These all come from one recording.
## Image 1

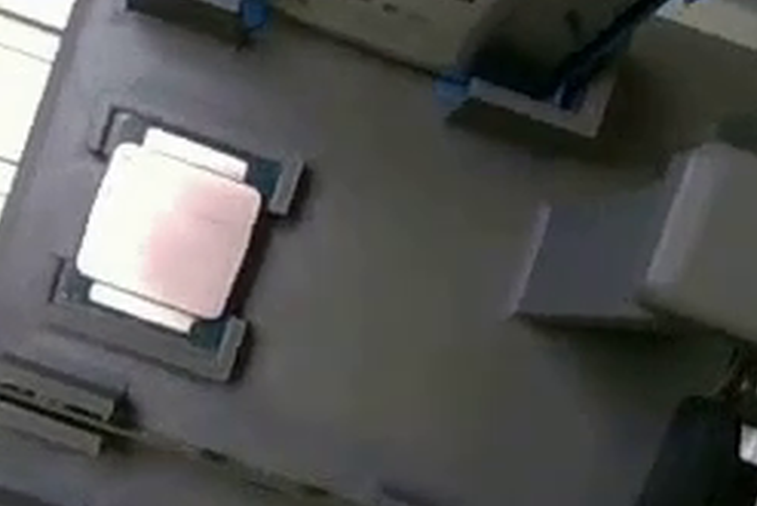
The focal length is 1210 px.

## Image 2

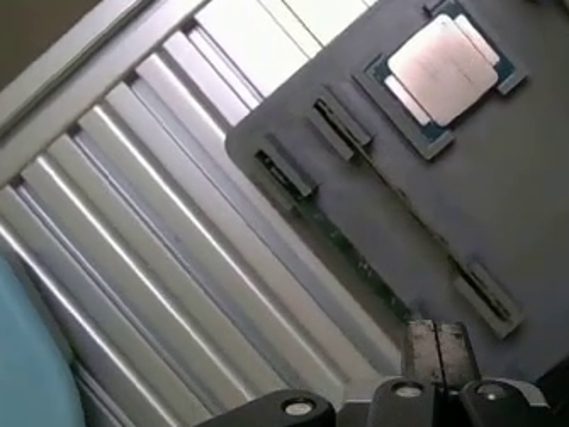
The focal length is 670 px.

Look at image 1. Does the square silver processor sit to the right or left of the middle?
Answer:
left
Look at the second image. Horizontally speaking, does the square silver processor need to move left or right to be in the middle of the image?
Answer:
left
